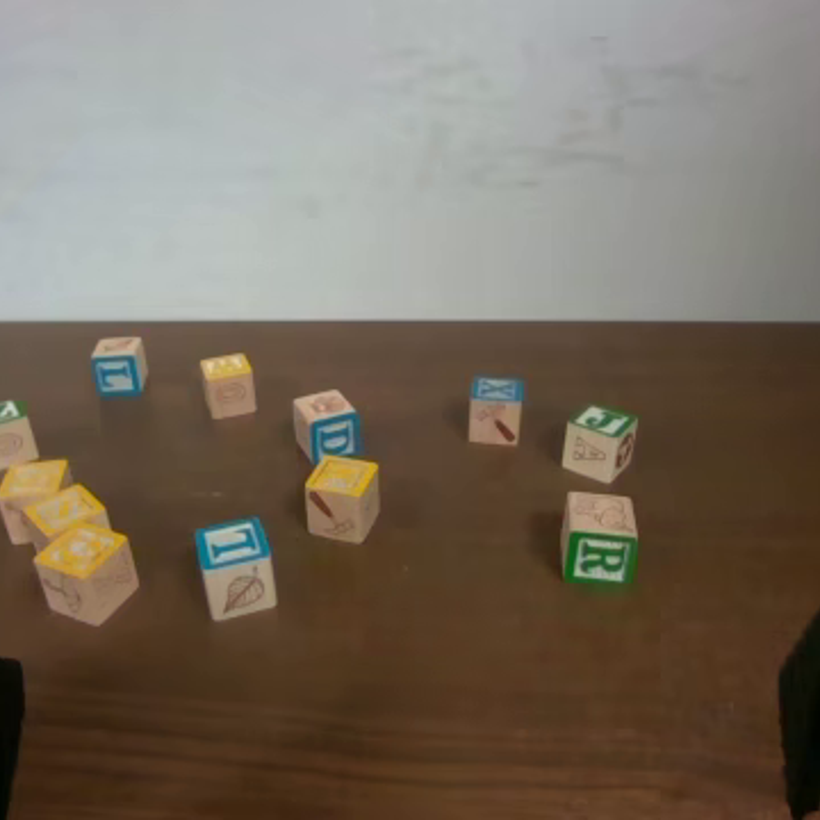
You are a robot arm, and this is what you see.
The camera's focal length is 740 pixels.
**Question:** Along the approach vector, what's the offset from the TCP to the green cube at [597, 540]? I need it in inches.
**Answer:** 8.3 in.

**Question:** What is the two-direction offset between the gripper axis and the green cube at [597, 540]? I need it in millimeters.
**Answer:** 106 mm right, 125 mm down.

